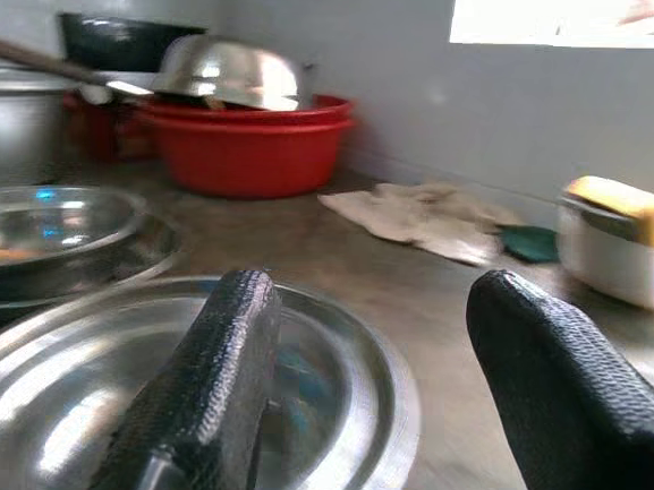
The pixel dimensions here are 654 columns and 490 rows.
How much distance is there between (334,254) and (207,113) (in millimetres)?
220

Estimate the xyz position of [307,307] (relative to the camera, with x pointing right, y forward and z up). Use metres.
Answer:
(-0.010, 0.249, -0.033)

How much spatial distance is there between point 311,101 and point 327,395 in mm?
480

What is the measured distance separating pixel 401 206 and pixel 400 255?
131 mm

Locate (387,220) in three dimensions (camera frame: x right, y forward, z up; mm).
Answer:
(67, 515, 28)

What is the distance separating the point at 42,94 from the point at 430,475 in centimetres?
56.2

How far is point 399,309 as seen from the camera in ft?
1.11

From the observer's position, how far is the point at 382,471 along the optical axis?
0.15 meters

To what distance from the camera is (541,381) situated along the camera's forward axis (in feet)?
0.23

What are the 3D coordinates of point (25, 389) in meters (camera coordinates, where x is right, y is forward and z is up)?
(-0.121, 0.187, -0.058)

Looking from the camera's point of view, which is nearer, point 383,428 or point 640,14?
point 383,428

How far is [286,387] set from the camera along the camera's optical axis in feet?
0.70

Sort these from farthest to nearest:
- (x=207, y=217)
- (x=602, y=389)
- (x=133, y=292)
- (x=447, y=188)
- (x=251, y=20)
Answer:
1. (x=251, y=20)
2. (x=447, y=188)
3. (x=207, y=217)
4. (x=133, y=292)
5. (x=602, y=389)

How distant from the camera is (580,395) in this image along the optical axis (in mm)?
60

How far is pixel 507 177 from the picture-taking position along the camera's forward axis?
0.54 metres

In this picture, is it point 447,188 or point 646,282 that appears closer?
point 646,282

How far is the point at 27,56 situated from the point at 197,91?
0.17 metres

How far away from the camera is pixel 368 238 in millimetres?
473

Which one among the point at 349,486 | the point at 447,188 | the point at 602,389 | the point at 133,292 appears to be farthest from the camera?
the point at 447,188

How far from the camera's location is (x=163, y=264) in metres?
0.32

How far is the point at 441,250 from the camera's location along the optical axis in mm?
444

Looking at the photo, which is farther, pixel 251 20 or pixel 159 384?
pixel 251 20

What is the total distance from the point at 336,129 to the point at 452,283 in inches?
10.85
